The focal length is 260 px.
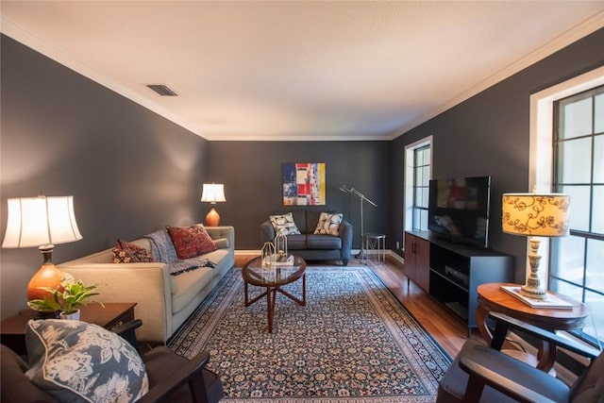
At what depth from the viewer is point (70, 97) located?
7.00 ft

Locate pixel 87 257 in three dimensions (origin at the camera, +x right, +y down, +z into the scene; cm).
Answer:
(-178, 46, 215)

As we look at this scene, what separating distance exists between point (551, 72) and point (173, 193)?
428 centimetres

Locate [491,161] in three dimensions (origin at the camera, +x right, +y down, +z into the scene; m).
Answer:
(1.84, -0.38, 2.52)

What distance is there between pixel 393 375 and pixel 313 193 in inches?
144

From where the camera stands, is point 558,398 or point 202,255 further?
point 202,255

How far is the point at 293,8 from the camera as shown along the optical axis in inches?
60.6

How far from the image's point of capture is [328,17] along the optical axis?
163cm

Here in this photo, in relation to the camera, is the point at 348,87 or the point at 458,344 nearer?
the point at 458,344

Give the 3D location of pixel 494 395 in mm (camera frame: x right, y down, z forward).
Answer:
(864, 875, 1168)

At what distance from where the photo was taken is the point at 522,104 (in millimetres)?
2158

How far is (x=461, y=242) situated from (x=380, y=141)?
9.70 ft

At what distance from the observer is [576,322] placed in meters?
1.48

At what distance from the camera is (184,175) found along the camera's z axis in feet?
13.8

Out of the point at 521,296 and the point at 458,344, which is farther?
the point at 458,344

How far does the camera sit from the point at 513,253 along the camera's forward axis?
7.37ft

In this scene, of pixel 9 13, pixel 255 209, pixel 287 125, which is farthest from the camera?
pixel 255 209

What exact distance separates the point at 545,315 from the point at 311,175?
4.05m

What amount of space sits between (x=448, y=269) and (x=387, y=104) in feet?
6.75

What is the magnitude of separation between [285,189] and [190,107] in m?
2.35

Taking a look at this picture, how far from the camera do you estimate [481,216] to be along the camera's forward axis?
7.89 ft

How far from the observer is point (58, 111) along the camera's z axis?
203 centimetres

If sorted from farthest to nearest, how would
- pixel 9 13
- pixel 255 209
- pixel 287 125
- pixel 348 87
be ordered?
pixel 255 209, pixel 287 125, pixel 348 87, pixel 9 13
